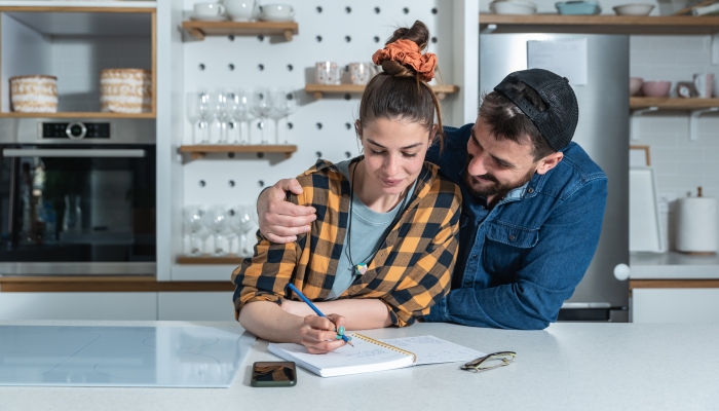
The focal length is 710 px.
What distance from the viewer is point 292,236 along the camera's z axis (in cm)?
144

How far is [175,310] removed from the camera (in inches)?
111

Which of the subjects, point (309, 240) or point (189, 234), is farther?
point (189, 234)

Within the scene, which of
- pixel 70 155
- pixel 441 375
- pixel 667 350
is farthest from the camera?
pixel 70 155

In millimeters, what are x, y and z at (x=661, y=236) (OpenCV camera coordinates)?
(1372, 142, 3240)

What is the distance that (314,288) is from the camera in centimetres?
150

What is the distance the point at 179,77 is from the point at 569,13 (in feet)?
5.53

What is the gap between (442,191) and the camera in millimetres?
1586

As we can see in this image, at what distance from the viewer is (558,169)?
5.48 ft

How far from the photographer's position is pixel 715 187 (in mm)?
3482

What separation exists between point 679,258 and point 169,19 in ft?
7.73

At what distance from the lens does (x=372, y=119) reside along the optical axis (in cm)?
144

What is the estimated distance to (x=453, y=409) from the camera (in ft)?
3.13

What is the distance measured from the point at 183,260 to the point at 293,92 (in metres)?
0.87

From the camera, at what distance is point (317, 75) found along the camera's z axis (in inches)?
116

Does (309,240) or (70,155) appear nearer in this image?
(309,240)

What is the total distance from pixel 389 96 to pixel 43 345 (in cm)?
80

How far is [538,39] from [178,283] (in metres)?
1.71

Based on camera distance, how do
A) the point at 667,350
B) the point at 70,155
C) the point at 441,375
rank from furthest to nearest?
the point at 70,155 → the point at 667,350 → the point at 441,375

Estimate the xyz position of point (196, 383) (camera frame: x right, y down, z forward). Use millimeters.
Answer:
(-238, 261, 1045)

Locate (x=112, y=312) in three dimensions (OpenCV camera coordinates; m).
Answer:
(-0.97, 0.42, 2.80)

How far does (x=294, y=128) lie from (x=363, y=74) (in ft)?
1.37
